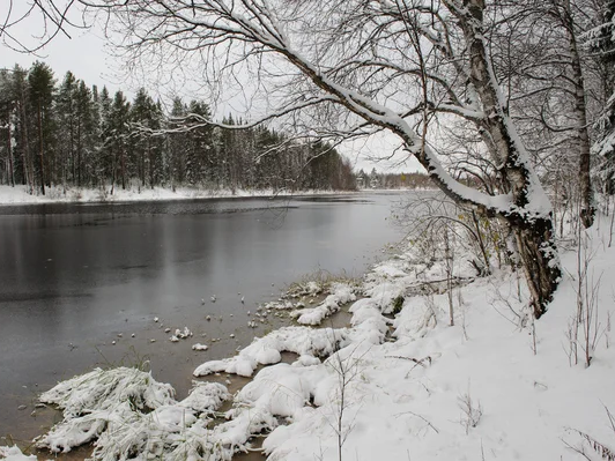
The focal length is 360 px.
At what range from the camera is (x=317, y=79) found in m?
3.51

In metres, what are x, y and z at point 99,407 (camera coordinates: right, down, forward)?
(-2.32, 1.97, 3.94)

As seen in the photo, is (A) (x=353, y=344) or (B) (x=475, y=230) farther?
(B) (x=475, y=230)

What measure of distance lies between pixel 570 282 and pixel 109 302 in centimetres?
849

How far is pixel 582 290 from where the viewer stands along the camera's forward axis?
3.48 metres

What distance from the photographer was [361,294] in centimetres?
886

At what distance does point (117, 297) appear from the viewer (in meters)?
8.45

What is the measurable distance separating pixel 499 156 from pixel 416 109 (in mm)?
1038

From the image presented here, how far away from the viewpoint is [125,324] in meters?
6.91

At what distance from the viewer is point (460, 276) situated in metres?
6.65

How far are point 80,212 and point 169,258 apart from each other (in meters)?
18.1

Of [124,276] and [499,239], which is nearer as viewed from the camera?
[499,239]

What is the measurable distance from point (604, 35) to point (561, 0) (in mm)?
1859

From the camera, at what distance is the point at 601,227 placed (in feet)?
20.7

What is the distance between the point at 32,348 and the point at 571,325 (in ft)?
24.4

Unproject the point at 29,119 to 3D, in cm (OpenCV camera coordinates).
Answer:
(-2699, -1078, 3401)

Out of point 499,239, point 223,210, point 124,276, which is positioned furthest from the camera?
point 223,210

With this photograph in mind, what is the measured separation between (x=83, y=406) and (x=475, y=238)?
631cm

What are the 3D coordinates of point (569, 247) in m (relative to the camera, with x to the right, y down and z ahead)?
(3.73, 0.25, 5.33)

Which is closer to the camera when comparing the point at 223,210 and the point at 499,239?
the point at 499,239

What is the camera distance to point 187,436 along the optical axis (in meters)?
3.29

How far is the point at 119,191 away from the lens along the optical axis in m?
42.3

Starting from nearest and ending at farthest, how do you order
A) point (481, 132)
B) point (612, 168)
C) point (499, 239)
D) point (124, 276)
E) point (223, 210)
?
point (481, 132) → point (499, 239) → point (612, 168) → point (124, 276) → point (223, 210)
